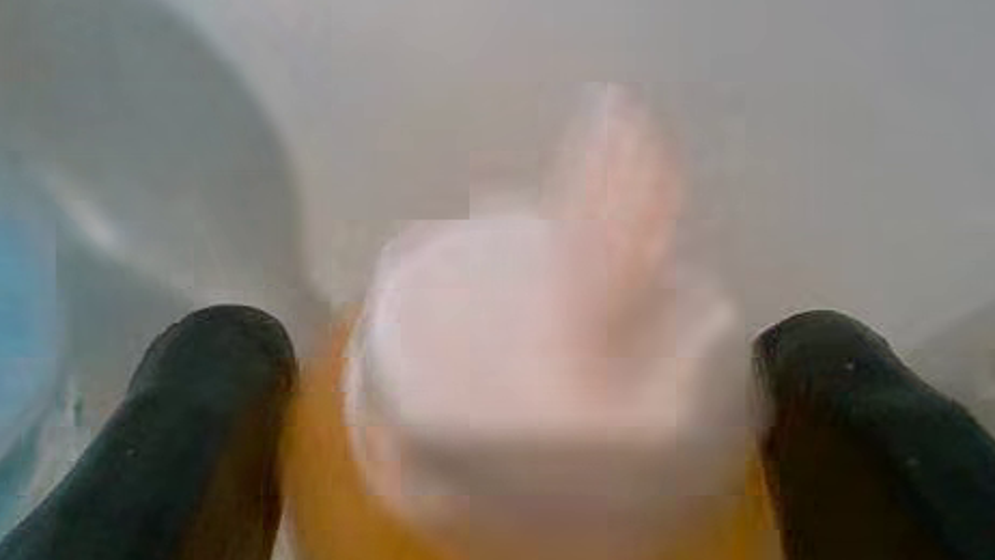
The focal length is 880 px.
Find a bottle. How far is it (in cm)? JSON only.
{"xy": [528, 518], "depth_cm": 7.1}
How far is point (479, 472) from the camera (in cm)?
7.1
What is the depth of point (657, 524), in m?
0.07
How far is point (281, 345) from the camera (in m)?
0.08
